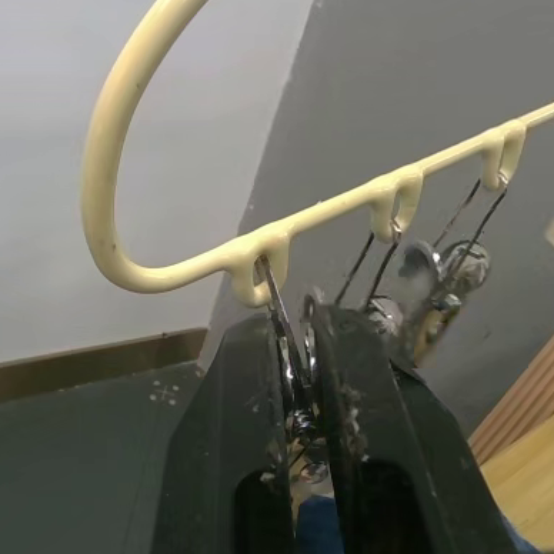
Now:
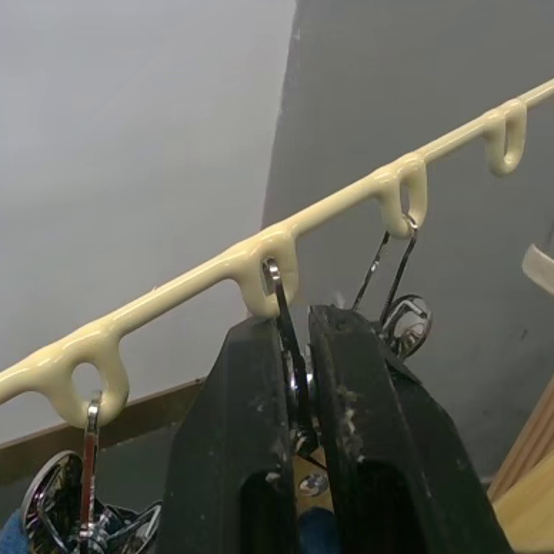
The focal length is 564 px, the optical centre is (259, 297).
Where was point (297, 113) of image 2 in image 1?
[306, 83]
